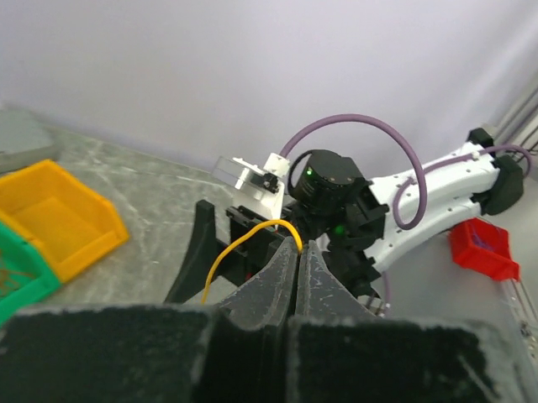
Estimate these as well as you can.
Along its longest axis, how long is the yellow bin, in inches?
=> Approximately 7.3 inches.
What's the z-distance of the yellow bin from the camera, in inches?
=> Approximately 24.1 inches.
